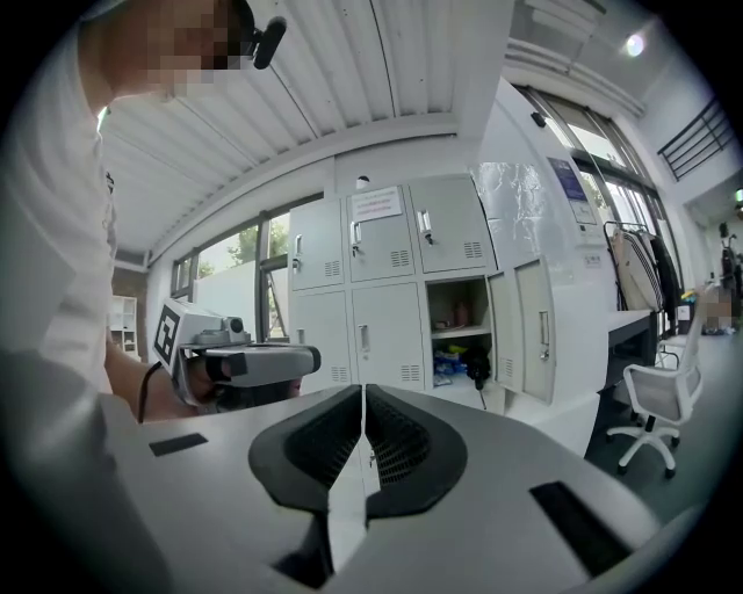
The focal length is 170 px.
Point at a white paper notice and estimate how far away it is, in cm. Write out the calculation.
Pixel: (379, 204)
Edges: (351, 209), (401, 200)
Span in the image = √((401 − 351)² + (209 − 200)²) = 51 px
Real span ≈ 22.6 cm
Distance = focal length × real span / span in the image = 170 × 22.6 / 51 = 75.3 cm
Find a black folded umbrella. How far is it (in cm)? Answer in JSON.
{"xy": [475, 369], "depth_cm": 65.0}
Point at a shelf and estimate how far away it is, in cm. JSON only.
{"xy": [461, 331], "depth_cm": 66.2}
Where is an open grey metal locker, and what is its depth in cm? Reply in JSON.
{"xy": [438, 297], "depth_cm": 101.9}
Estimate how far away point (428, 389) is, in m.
0.613
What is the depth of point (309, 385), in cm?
72.3
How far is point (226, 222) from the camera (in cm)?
182.1
